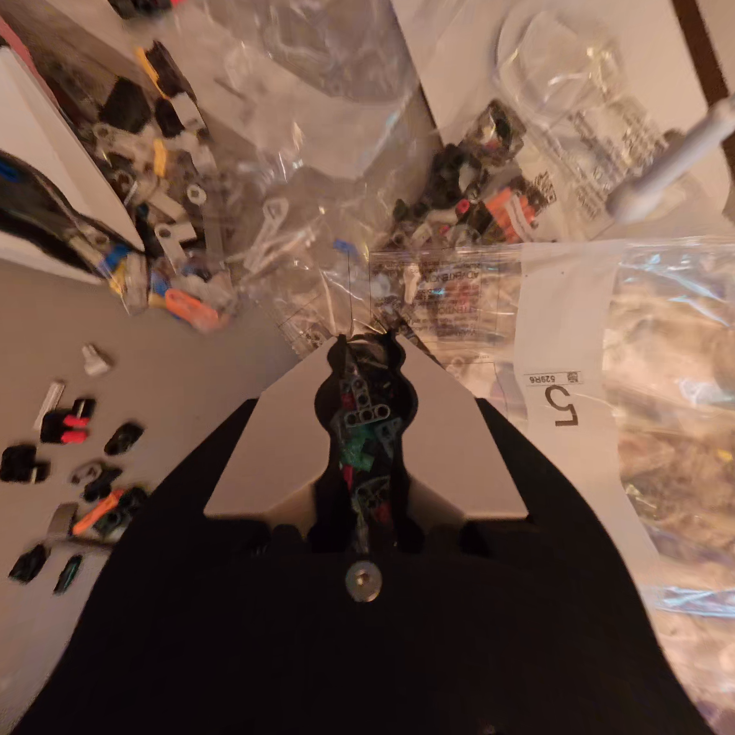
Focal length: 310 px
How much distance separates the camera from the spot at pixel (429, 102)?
0.17 m.
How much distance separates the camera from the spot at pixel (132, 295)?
0.14 m.
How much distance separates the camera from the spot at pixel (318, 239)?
0.16 m.
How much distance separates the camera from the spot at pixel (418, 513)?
0.07 m.
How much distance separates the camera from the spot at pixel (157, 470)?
0.15 m.
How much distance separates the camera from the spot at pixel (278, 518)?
0.06 m.
